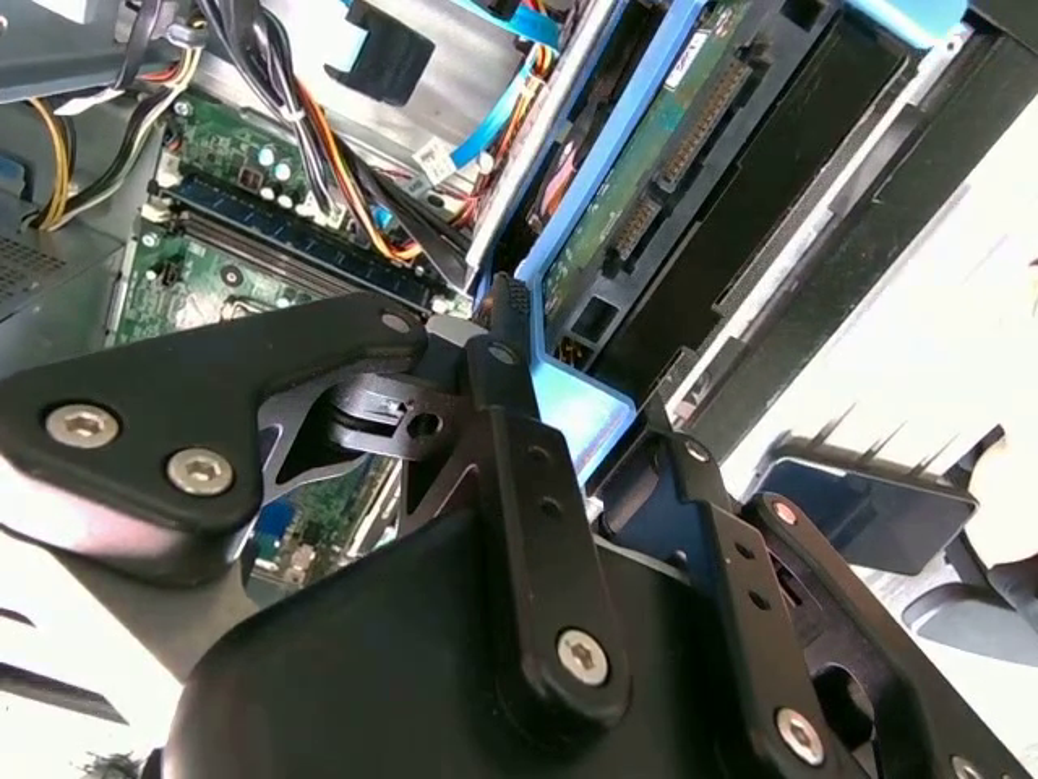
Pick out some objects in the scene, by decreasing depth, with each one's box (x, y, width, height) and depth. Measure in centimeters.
- green circuit board: [109, 222, 251, 348]; 34.7 cm
- green circuit board: [174, 93, 134, 110]; 31.0 cm
- green circuit board: [542, 0, 209, 323]; 13.3 cm
- blue plastic bracket: [516, 0, 190, 484]; 13.0 cm

